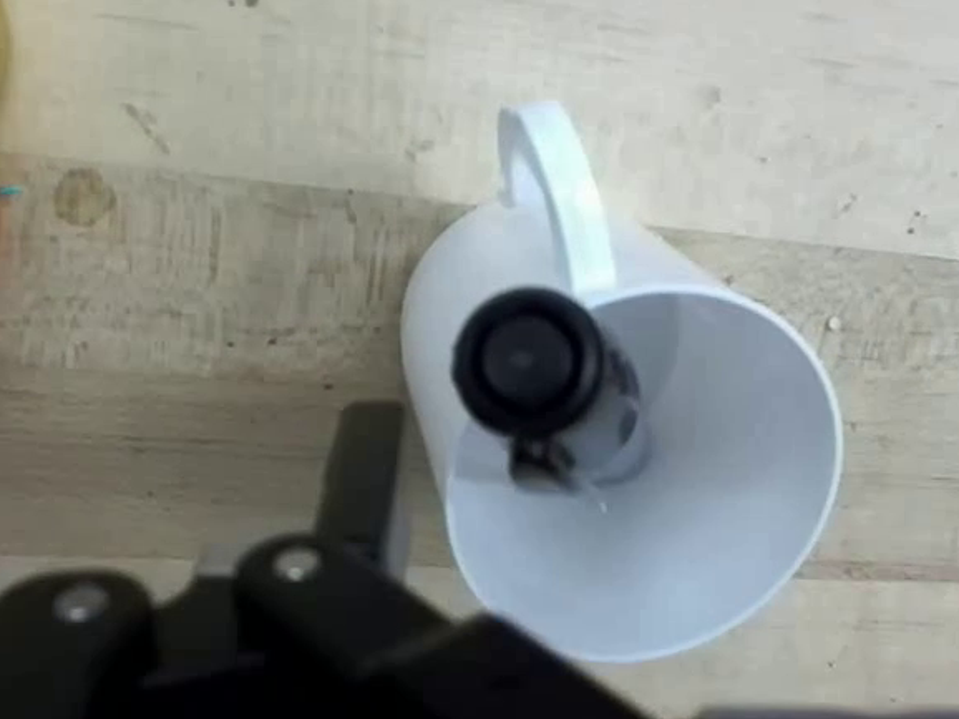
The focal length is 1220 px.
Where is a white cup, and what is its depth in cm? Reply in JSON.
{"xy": [624, 580], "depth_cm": 24.3}
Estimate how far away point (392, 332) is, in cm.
28.0
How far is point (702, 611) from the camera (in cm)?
23.0
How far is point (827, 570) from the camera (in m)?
0.33
